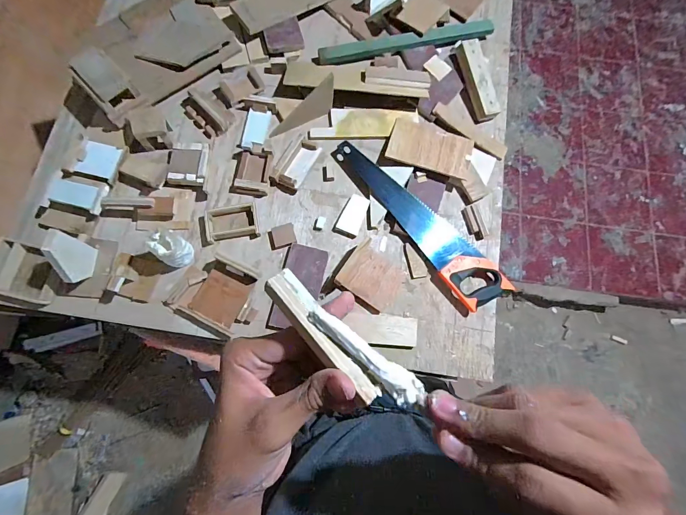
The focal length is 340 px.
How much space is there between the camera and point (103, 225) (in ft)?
2.586

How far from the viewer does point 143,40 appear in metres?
0.846

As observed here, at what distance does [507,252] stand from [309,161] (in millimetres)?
1035

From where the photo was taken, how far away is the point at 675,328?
149.5cm

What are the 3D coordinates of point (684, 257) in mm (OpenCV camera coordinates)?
(1469, 1, 1458)

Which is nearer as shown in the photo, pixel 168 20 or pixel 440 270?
pixel 440 270

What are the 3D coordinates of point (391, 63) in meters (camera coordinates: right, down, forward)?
(0.135, -0.535, 0.934)

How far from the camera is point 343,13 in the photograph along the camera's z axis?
0.955m

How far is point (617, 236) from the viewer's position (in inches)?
59.33

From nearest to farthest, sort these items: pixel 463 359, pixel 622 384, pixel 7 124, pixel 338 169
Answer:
pixel 463 359, pixel 338 169, pixel 7 124, pixel 622 384

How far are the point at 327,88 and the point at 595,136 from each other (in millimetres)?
1504

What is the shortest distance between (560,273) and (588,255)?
17.3cm

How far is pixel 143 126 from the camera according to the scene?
0.806m

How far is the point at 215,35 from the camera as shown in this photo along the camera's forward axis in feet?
2.909

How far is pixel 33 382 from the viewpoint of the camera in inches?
52.52

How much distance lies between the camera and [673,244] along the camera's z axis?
1.475 metres

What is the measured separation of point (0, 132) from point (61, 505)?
4.429 feet

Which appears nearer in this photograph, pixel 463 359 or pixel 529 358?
pixel 463 359

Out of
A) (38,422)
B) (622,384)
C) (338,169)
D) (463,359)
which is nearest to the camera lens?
(463,359)

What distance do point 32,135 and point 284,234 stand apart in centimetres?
104.3

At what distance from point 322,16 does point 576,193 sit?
1318mm

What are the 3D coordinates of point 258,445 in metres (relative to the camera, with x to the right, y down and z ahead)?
(-0.050, 0.111, 0.200)

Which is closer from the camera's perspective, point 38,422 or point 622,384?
point 38,422
